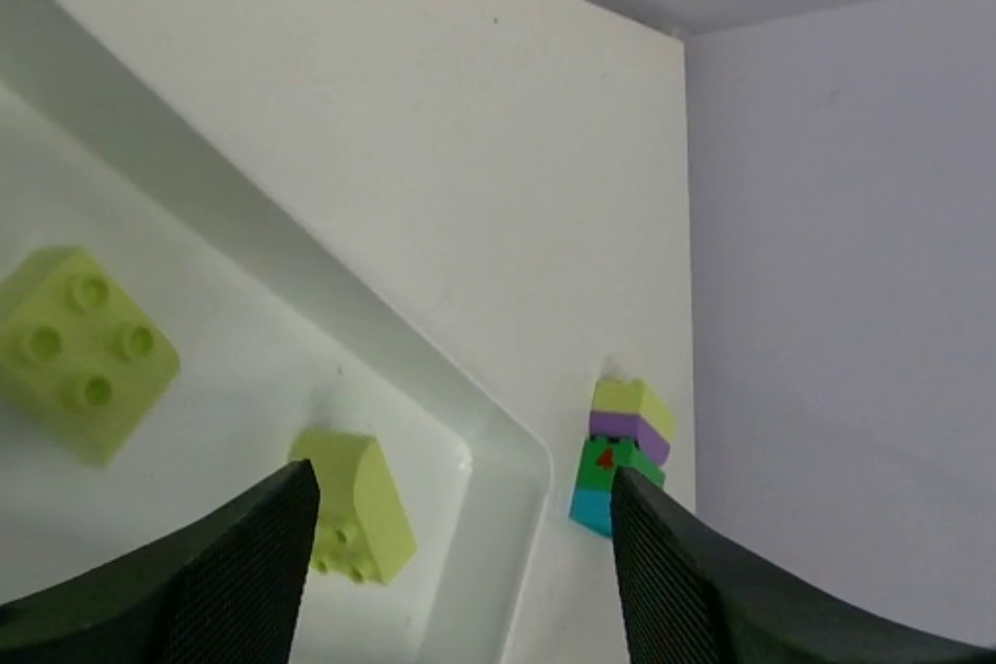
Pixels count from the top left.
Query: Is the pixel column number of the small green brick near (57, 336) lower than that of the image's centre column?
Result: Yes.
Query: Which of the small green brick near (57, 336) or the purple brick near (604, 424) does not have the other one to its left, from the camera's view?
Result: The small green brick.
Query: If the camera's far clipping plane were pulled steadily inward, which of the purple brick near (604, 424) or the small green brick near (57, 336) would get clipped first?
Result: The purple brick.
